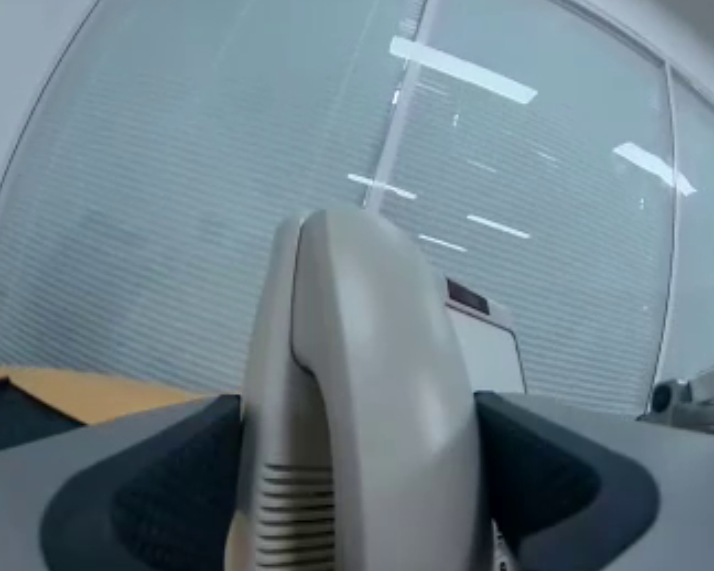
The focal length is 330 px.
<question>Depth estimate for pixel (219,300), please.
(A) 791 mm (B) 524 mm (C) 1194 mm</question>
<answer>(A) 791 mm</answer>
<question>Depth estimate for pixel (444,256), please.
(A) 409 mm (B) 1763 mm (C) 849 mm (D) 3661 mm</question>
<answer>(C) 849 mm</answer>
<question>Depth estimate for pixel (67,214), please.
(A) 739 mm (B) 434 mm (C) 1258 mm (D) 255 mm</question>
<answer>(A) 739 mm</answer>
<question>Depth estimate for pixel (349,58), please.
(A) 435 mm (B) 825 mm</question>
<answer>(B) 825 mm</answer>
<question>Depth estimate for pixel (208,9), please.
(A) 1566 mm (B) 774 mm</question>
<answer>(B) 774 mm</answer>
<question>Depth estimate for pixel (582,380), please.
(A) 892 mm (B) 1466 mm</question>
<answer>(A) 892 mm</answer>
